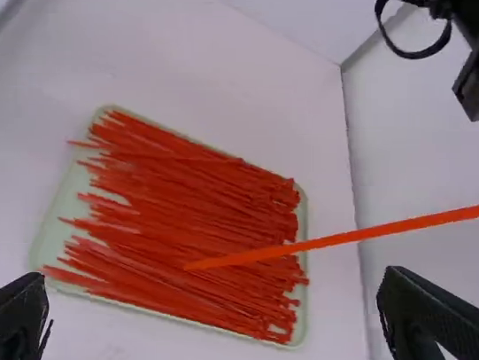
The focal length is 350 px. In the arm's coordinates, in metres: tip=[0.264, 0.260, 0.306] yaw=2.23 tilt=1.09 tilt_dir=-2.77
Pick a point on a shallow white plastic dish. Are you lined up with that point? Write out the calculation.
Shallow white plastic dish: at (48, 246)
Spot straight below the gripper: (62, 356)
Gap right in the image ≈ -0.039 m
Gap up in the image ≈ 0.108 m
Image right, in the arm's axes = (cos(yaw), sin(yaw)) = (cos(2.23), sin(2.23)) = (-0.612, 0.790)
Image up, in the arm's axes = (-sin(yaw), cos(yaw)) = (-0.790, -0.612)
Move = gap right × image right + gap up × image up = -0.039 × (-0.612, 0.790) + 0.108 × (-0.790, -0.612) = (-0.061, -0.097) m
Goal = tip + move = (0.264, 0.260) + (-0.061, -0.097) = (0.203, 0.163) m
Distance to move = √((-0.061)² + (-0.097)²) = 0.115 m
Lined up (within 0.02 m)? 0.115 ≥ 0.02, so no
